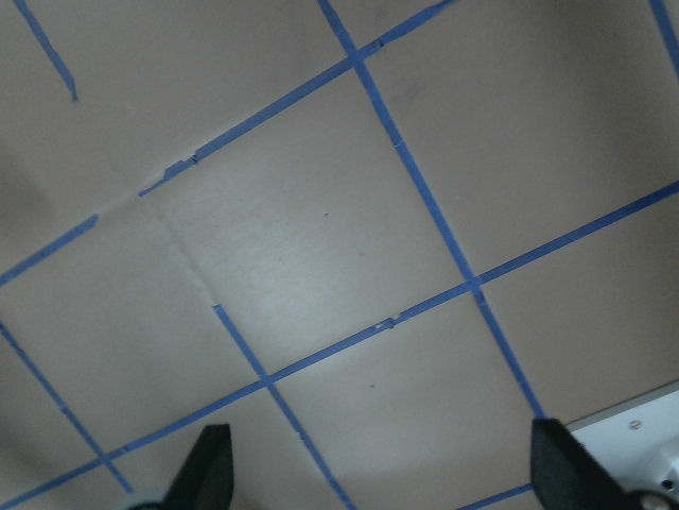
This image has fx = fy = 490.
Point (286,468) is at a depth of 58.1 cm.
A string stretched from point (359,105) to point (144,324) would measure 32.6 cm.
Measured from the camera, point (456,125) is 44.8 cm away.
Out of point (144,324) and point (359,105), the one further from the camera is point (144,324).
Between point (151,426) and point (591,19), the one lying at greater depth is point (151,426).
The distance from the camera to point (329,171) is 47.1 cm.
